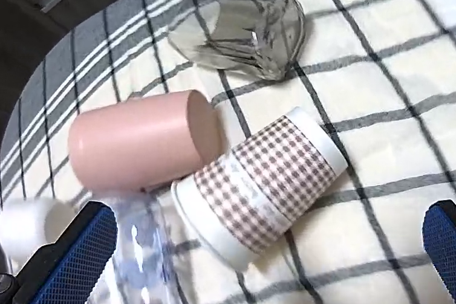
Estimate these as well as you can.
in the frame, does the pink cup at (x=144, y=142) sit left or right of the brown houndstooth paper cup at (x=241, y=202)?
Left
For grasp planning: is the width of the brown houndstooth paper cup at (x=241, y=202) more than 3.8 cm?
Yes
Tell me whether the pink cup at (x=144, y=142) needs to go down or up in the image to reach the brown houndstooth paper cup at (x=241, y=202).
Down
